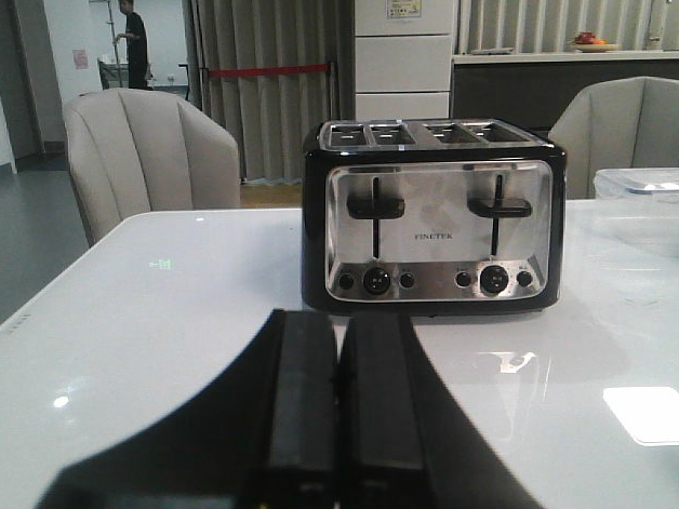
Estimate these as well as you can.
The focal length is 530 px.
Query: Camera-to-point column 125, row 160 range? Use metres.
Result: 1.50
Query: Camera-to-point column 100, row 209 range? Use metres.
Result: 1.43
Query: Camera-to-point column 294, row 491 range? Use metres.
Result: 0.07
